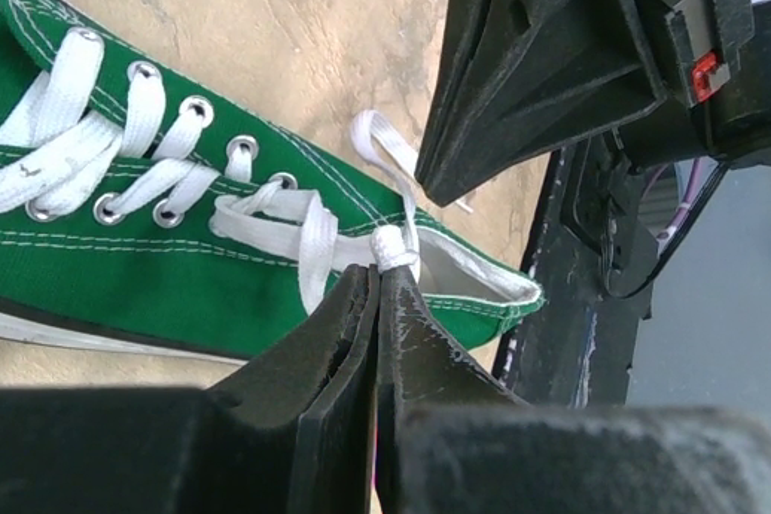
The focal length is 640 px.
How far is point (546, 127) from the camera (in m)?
0.21
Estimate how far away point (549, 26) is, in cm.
17.0
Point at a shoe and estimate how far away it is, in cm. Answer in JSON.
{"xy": [34, 194], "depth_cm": 15.8}
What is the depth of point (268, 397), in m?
0.07
